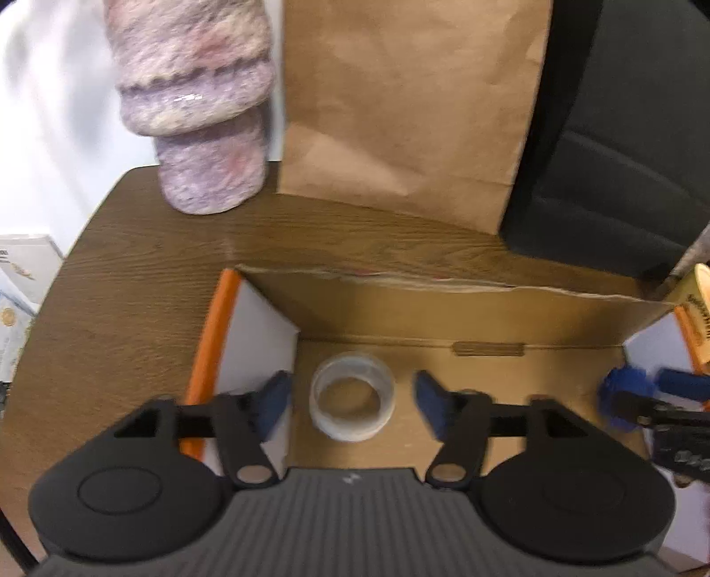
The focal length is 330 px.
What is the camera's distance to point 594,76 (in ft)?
0.49

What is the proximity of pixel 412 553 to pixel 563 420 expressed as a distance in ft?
0.20

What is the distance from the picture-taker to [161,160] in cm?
25.6

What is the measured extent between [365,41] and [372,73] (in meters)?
0.03

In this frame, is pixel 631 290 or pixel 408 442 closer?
pixel 408 442

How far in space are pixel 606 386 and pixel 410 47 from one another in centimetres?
28.2

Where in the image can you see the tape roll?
[352,409]

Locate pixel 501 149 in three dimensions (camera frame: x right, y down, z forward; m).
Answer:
(0.126, -0.123, 0.241)

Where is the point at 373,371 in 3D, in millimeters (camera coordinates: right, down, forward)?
(11, 40, 170)

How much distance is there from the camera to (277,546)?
0.04 meters

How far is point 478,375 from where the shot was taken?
186 millimetres

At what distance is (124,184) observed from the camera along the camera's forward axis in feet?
0.86

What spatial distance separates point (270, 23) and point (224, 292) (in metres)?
0.25

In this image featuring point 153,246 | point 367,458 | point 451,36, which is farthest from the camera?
point 153,246

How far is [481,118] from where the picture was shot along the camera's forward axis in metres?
0.23

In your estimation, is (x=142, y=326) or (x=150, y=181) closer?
(x=142, y=326)

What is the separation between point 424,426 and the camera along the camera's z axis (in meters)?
0.17

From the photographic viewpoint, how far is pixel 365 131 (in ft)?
0.84
